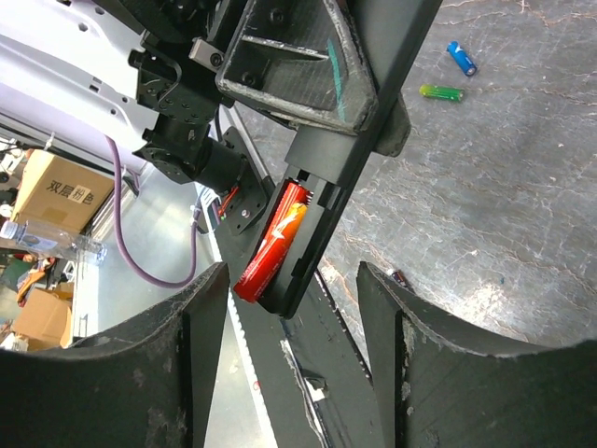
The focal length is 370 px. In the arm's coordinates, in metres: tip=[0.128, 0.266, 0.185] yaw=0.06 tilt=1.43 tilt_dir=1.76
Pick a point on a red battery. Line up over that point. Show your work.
Red battery: at (275, 245)
Where the gripper would land: (291, 269)
Gap right in the picture: about 0.006 m (as if seen from straight overhead; perspective puts the point's pixel left of the landing spot)
Gap up in the picture: about 0.004 m
Picture right, in the arm's axes = (cos(yaw), sin(yaw)) = (cos(0.06), sin(0.06)) = (0.998, 0.060)
Picture up, in the arm's axes = (-sin(yaw), cos(yaw)) = (-0.060, 0.998)
Move = gap right * picture right + gap up * picture up = 0.006 * (0.998, 0.060) + 0.004 * (-0.060, 0.998) = (0.006, 0.004) m
Goal = tip + move = (0.128, 0.266) + (0.006, 0.004) = (0.134, 0.270) m
Length of the move = sqrt(0.006^2 + 0.004^2) = 0.007 m
Lined up already (within 0.02 m)? 0.007 < 0.02, so yes
